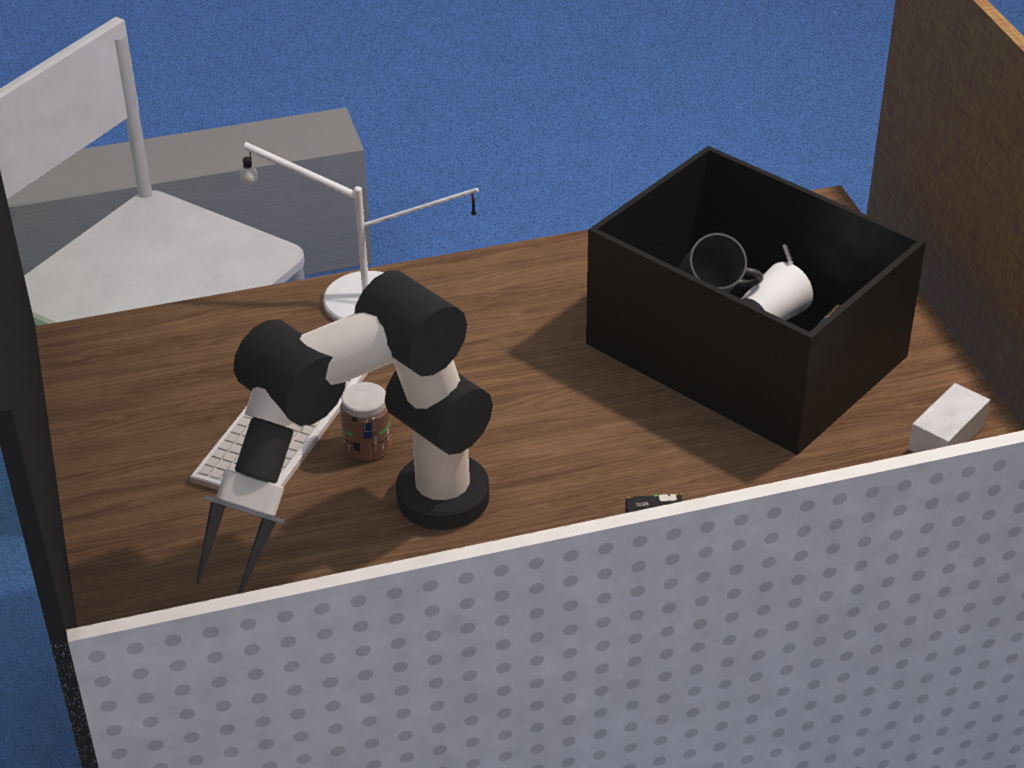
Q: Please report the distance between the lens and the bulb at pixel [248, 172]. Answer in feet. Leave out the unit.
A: 9.4
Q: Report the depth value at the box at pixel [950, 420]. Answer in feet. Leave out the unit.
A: 8.9
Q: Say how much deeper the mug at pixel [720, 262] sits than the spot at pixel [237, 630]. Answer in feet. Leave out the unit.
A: 2.0
